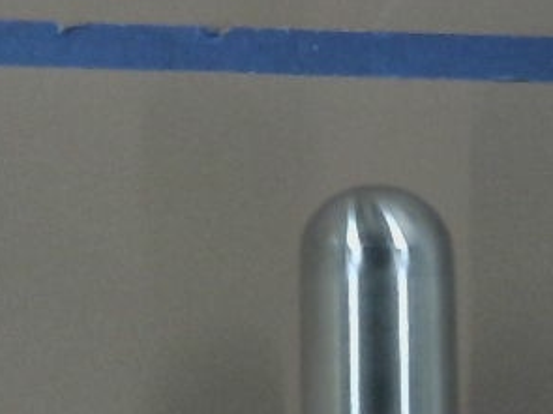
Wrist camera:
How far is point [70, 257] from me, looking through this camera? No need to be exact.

About 19cm

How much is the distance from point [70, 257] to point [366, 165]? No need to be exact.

About 7cm

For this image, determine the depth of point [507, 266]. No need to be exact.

About 18cm

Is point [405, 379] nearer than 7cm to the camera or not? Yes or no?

No

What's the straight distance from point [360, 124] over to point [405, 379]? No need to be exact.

About 5cm

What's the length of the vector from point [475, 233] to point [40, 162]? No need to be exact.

About 9cm

